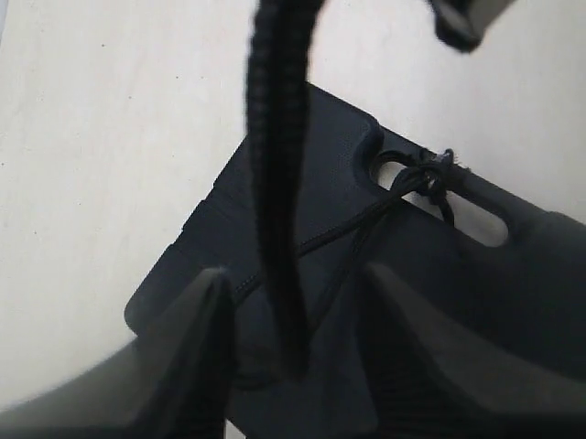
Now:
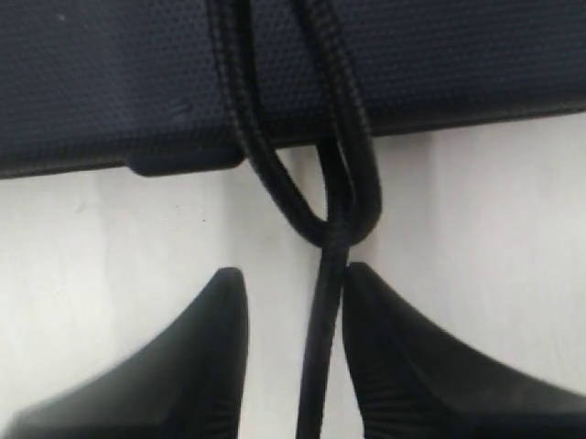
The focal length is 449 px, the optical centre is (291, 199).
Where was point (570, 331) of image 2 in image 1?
out of view
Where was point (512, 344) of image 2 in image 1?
out of view
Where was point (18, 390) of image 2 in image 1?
out of view
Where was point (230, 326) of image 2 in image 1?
on the gripper
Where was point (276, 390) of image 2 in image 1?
out of view
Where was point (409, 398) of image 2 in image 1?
on the gripper
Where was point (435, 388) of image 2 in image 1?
on the gripper
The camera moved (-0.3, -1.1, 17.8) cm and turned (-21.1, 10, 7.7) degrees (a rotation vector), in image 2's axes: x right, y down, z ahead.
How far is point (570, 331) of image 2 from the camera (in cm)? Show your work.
Same point in image 1: out of view, so can't triangulate
Depth by eye ≈ 15.9 cm
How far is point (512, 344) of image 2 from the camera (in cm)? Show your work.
Same point in image 1: out of view, so can't triangulate
Depth by eye ≈ 16.2 cm
